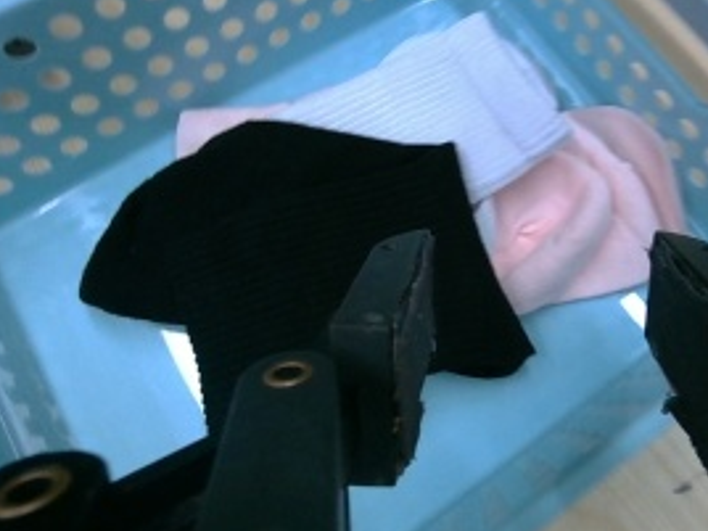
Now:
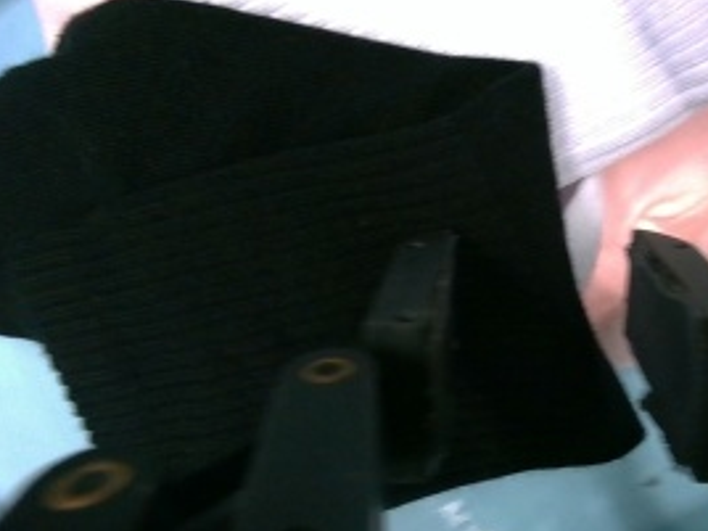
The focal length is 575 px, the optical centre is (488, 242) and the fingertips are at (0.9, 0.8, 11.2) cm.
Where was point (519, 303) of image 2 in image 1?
[453, 258]
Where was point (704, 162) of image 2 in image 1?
[549, 202]
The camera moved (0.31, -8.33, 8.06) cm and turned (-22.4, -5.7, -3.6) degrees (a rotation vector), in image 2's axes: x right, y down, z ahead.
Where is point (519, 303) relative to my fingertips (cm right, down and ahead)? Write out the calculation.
In image 1: (453, 258)
Lens distortion: small
Corrected for the turn = (453, 258) rotated by (22.4, 5.7, 3.6) degrees = (517, 23)
Shift in y = 23 − 303 = -280 px
Pixels from centre = 23 − 242 = -219 px
Depth = (focal length × move down − pixels from centre × move ahead) / shift = (575 × (-8.33) − (-219) × 8.06) / (-280) = (-4789.75 − (-1765.14)) / (-280) = -3024.61 / (-280) = 10.8 cm
Right of the camera = (x − centre x) × depth / focal length = (519 − 488) × 10.8 / 575 = 0.6 cm
Down from the camera = (y − centre y) × depth / focal length = (303 − 242) × 10.8 / 575 = 1.1 cm
From the fingertips = (right, down, depth) − fingertips = (0.6, 1.1, 10.8) − (0.9, 0.8, 11.2) = (-0.3, 0.3, -0.4) cm
Between the fingers? yes
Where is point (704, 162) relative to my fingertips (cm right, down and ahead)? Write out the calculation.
In image 1: (549, 202)
Lens distortion: small
Corrected for the turn = (549, 202) rotated by (22.4, 5.7, 3.6) degrees = (629, -39)
Shift in y = -39 − 162 = -201 px
Pixels from centre = -39 − 242 = -281 px
Depth = (focal length × move down − pixels from centre × move ahead) / shift = (575 × (-8.33) − (-281) × 8.06) / (-201) = (-4789.75 − (-2264.86)) / (-201) = -2524.89 / (-201) = 12.6 cm
Right of the camera = (x − centre x) × depth / focal length = (704 − 488) × 12.6 / 575 = 4.7 cm
Down from the camera = (y − centre y) × depth / focal length = (162 − 242) × 12.6 / 575 = -1.8 cm
From the fingertips = (right, down, depth) − fingertips = (4.7, -1.8, 12.6) − (0.9, 0.8, 11.2) = (3.8, -2.6, 1.4) cm
Between the fingers? no
